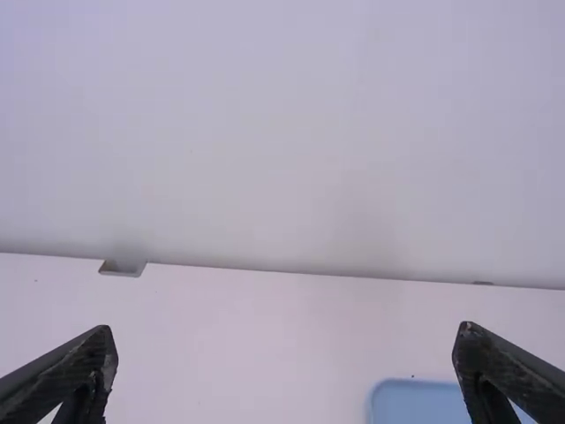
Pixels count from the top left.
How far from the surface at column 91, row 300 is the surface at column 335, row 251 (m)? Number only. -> 0.363
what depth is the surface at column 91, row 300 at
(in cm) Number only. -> 47.8
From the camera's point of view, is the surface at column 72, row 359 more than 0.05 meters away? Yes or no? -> yes
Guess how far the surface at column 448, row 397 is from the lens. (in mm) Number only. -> 396
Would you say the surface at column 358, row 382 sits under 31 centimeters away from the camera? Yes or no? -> no
